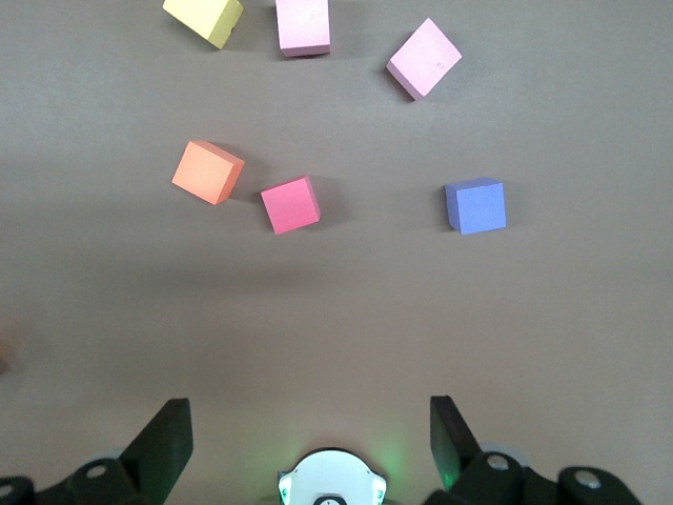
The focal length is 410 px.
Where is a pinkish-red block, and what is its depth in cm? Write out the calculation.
Pixel: (290, 202)
Edges: (267, 213), (314, 197)
Span in pixels = sqrt((314 - 267)^2 + (213 - 197)^2) = 50 px
Physical span ≈ 6.4 cm
Depth = focal length * physical span / span in pixels = 410 * 6.4 / 50 = 52.5 cm
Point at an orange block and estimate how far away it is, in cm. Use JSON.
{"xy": [208, 170], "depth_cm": 51.3}
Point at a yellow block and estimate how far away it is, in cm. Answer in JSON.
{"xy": [211, 18], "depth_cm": 46.3}
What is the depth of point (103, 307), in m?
0.632
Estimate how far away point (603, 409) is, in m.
0.666
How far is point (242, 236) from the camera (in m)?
0.599
